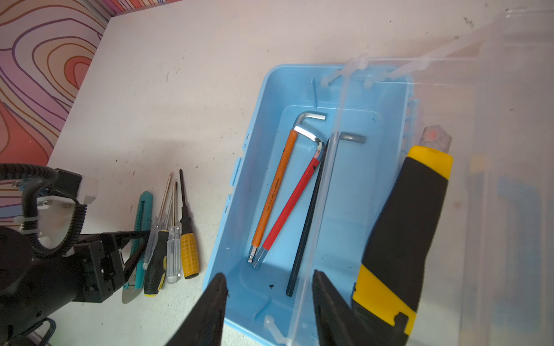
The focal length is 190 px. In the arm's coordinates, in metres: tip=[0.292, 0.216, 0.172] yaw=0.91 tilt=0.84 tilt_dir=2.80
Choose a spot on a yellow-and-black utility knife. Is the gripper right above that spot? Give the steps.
Yellow-and-black utility knife: at (404, 224)
Spot straight below the gripper: (306, 257)
Offset right in the picture ≈ 0.084 m
Offset up in the picture ≈ 0.029 m
Picture right, in the arm's axes = (cos(yaw), sin(yaw)) = (cos(0.91), sin(0.91)) = (0.614, 0.790)
Picture up, in the arm's axes = (-sin(yaw), cos(yaw)) = (-0.790, 0.614)
Move = offset right × picture right + offset up × picture up = 0.084 × (0.614, 0.790) + 0.029 × (-0.790, 0.614) = (0.029, 0.084) m
Target = tip + move = (0.292, 0.216) + (0.029, 0.084) = (0.321, 0.300) m
Length of the move = √(0.029² + 0.084²) = 0.089 m
Lined up (within 0.02 m)? 0.089 ≥ 0.02, so no
